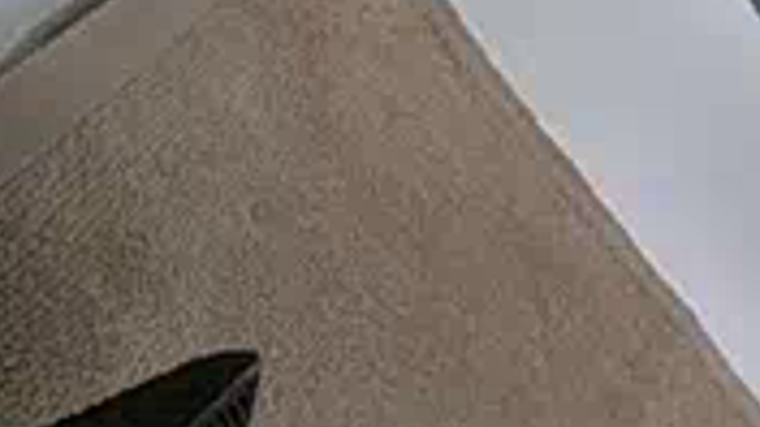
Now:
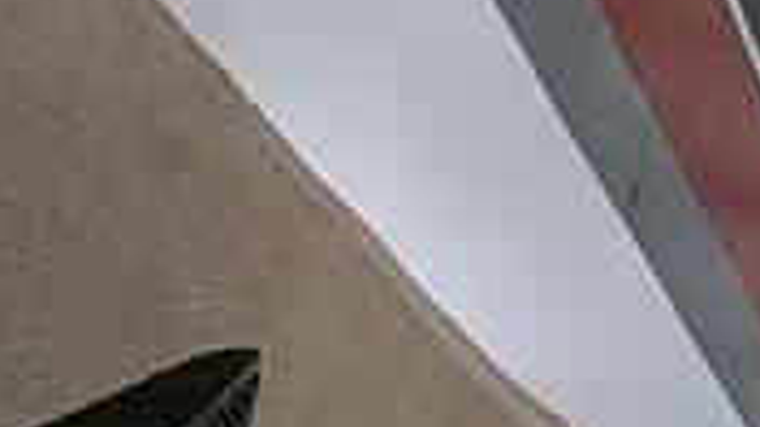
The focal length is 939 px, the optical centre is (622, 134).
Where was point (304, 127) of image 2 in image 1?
[636, 228]
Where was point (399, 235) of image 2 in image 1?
[729, 335]
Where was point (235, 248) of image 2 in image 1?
[585, 363]
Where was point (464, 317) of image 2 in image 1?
out of view
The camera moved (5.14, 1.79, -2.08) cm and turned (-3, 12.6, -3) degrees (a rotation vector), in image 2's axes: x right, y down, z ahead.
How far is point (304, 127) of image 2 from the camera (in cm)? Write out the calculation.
In image 1: (636, 228)
Lens distortion: small
With the camera's turn undone = (636, 228) rotated by (3, -12.6, 3) degrees = (423, 175)
Shift in x = 423 - 304 = 119 px
Pixels from centre = 423 - 622 = -199 px
Depth = (focal length × move right - pixels from centre × move ahead) / shift = (939 × 5.14 - (-199) × (-2.08)) / 119 = (4826.46 - 413.92) / 119 = 4412.54 / 119 = 37.1 cm
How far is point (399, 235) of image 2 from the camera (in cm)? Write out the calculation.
In image 1: (729, 335)
Lens distortion: small
With the camera's turn undone = (729, 335) rotated by (3, -12.6, 3) degrees = (512, 284)
Shift in x = 512 - 399 = 113 px
Pixels from centre = 512 - 622 = -110 px
Depth = (focal length × move right - pixels from centre × move ahead) / shift = (939 × 5.14 - (-110) × (-2.08)) / 113 = (4826.46 - 228.8) / 113 = 4597.66 / 113 = 40.7 cm
